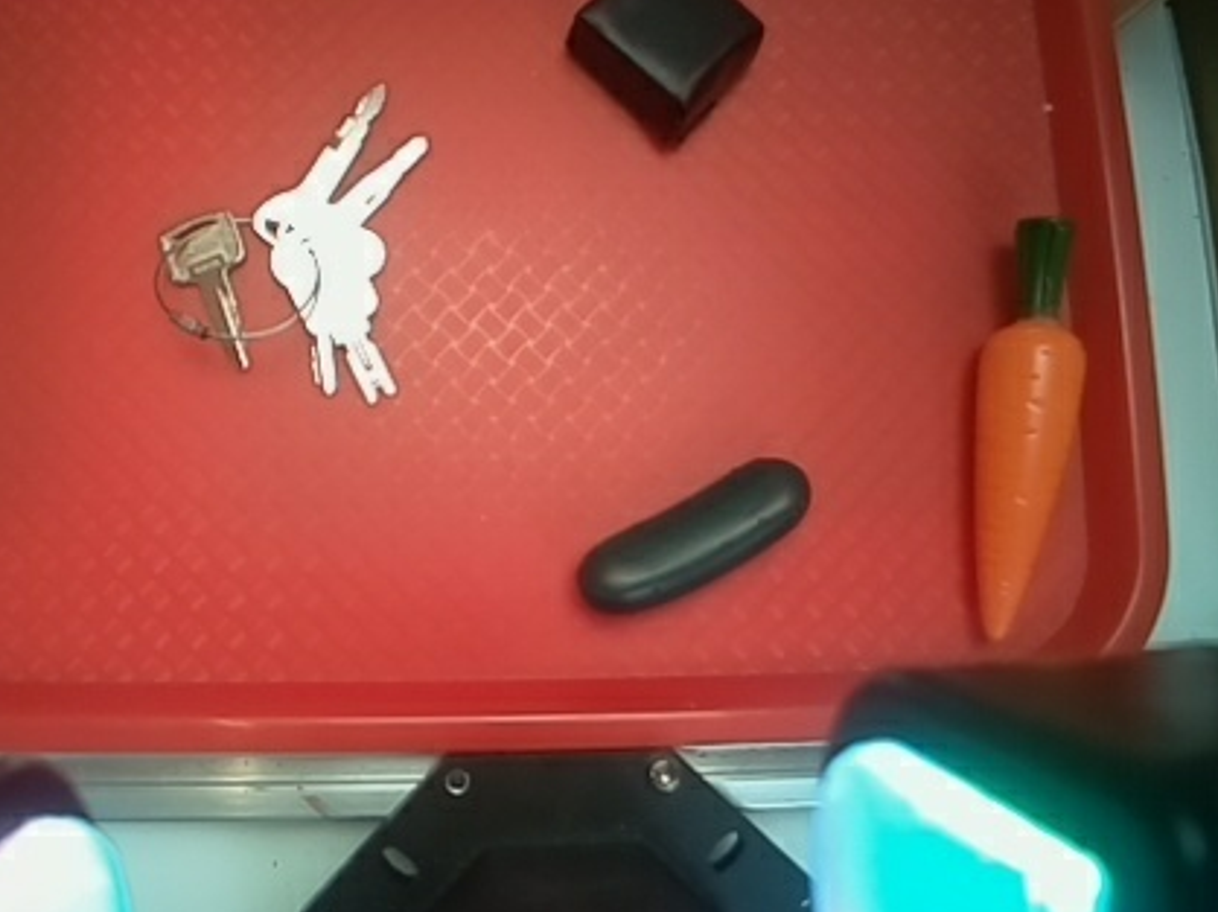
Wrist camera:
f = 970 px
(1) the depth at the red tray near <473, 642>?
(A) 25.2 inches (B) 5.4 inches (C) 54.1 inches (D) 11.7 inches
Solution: D
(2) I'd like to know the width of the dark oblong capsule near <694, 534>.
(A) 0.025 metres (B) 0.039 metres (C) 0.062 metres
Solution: A
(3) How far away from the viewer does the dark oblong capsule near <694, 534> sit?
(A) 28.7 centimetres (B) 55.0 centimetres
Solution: A
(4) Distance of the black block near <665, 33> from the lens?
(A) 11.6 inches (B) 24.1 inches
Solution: A
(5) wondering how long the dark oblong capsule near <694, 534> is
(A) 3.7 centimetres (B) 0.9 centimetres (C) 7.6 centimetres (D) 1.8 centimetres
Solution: C
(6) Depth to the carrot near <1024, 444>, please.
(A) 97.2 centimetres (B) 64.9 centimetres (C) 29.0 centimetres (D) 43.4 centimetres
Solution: C
